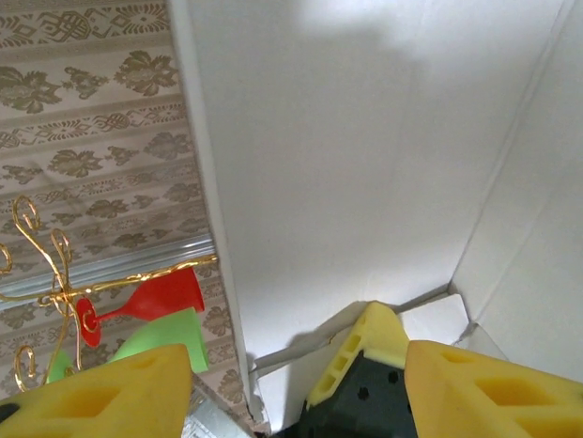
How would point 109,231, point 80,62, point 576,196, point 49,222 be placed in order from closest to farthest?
1. point 576,196
2. point 80,62
3. point 49,222
4. point 109,231

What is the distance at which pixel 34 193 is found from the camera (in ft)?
1.84

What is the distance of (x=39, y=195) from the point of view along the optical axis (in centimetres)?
56.9

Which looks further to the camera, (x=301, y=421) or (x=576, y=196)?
(x=301, y=421)

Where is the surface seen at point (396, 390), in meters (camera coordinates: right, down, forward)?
(0.048, 0.079, 0.167)

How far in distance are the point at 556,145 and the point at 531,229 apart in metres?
0.04

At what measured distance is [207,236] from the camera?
877 millimetres

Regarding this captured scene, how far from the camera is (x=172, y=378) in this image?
0.267 feet

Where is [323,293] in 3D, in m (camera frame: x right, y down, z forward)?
(0.015, 0.036, 0.175)

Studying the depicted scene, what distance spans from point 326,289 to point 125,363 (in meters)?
0.11

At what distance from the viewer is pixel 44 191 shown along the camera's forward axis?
564 millimetres

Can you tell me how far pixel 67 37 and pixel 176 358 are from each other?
0.41m

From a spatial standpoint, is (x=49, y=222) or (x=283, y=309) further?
(x=49, y=222)

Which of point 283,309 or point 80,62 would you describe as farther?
point 80,62

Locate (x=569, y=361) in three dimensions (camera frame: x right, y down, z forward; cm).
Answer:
(12.2, 6.2, 15.7)

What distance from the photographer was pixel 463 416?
63 mm

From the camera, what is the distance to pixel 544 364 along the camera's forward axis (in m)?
0.17

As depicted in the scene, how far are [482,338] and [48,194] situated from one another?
0.62 m

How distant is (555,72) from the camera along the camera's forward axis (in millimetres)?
135

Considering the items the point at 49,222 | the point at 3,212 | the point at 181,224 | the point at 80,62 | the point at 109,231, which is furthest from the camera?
the point at 181,224

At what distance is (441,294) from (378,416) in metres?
0.10

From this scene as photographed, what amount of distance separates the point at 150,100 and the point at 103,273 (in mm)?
497

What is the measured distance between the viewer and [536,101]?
0.14m
